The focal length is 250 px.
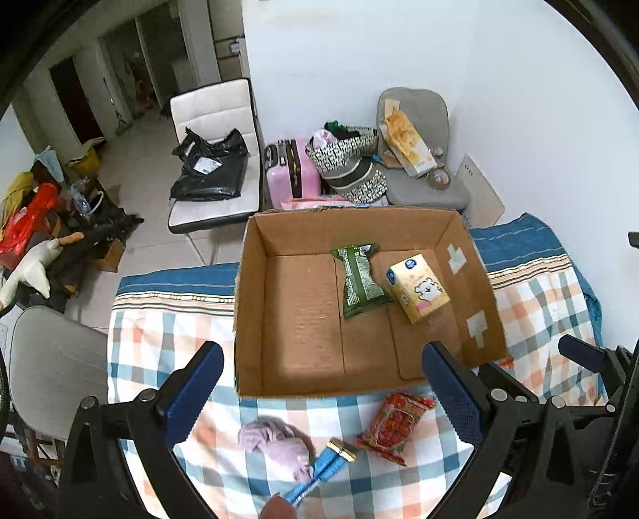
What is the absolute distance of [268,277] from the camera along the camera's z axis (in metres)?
0.404

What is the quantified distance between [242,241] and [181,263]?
0.400 metres

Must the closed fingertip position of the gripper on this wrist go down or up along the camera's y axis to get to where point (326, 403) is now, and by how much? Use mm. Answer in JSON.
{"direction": "down", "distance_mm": 151}

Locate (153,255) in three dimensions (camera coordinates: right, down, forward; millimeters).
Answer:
(-1087, -99, 1307)

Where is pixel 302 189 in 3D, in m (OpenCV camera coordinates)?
(-0.085, -0.349, 1.006)

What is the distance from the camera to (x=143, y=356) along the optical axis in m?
0.321

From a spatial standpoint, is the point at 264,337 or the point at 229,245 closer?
the point at 264,337

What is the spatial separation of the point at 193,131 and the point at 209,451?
1.196 metres

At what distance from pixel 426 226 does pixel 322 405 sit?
325mm

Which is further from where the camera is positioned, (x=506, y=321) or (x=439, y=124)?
(x=439, y=124)

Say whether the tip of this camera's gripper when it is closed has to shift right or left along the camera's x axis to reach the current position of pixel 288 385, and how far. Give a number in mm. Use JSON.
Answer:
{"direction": "left", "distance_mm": 47}

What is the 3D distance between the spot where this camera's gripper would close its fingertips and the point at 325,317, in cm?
24.4

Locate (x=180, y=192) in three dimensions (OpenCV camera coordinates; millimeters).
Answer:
(-605, -337, 883)

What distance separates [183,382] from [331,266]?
1.157 feet

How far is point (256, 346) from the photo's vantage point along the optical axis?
319 millimetres

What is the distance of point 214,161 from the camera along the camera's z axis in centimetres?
94.0

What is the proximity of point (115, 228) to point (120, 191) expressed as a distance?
0.902 meters

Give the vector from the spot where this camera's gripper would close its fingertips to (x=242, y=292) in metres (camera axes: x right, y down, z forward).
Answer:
(-0.099, -0.008, 0.160)

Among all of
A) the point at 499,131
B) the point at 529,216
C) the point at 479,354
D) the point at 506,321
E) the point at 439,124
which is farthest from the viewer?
the point at 439,124

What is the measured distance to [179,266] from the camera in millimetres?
1268

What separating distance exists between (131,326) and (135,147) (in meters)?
3.158

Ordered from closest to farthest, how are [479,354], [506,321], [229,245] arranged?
[479,354]
[506,321]
[229,245]

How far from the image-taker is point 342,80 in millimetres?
827

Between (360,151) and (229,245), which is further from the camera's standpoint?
(229,245)

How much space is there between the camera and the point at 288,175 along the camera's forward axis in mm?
942

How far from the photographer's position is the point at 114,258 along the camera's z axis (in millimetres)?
1225

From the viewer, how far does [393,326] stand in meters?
0.362
